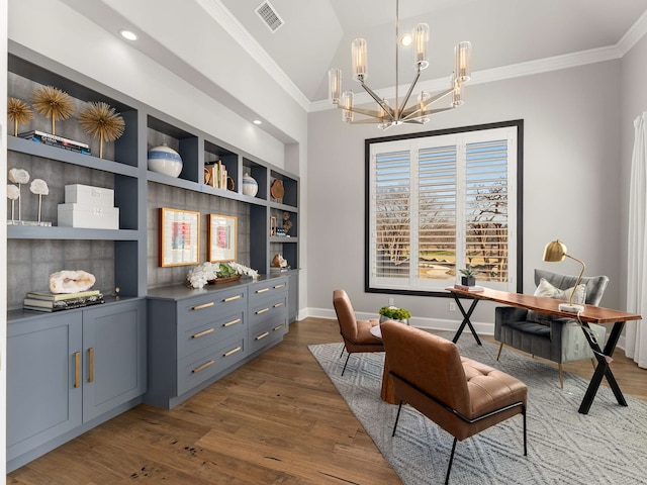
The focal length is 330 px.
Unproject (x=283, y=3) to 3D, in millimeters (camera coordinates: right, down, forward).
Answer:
(-457, -2733, 3717)

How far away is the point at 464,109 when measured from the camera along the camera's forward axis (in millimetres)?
4746

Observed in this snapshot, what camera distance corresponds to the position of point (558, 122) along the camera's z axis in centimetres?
435

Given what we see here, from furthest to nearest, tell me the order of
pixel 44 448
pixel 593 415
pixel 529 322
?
1. pixel 529 322
2. pixel 593 415
3. pixel 44 448

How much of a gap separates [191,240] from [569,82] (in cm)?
519

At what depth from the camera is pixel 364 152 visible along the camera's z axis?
529cm

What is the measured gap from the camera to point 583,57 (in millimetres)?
4219

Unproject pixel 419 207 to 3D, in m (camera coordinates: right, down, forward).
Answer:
(1.46, -0.53, 4.96)

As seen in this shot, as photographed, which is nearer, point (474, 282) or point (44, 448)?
point (44, 448)

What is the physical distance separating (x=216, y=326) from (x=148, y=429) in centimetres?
94

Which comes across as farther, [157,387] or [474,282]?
[474,282]

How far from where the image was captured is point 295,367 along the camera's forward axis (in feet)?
11.4

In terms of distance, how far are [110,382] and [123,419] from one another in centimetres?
33

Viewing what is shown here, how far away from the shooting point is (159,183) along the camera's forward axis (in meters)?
3.03

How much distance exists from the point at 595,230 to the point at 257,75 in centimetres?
479

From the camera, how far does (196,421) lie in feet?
7.90

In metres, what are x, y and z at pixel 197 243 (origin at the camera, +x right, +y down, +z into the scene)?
(-1.38, 0.01, 3.55)

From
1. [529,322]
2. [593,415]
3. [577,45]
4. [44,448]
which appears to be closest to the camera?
[44,448]

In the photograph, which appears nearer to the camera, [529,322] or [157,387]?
[157,387]

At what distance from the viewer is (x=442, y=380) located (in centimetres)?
175

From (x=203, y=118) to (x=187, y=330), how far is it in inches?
91.8

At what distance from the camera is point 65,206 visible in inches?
88.5

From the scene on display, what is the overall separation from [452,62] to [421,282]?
3.21 metres
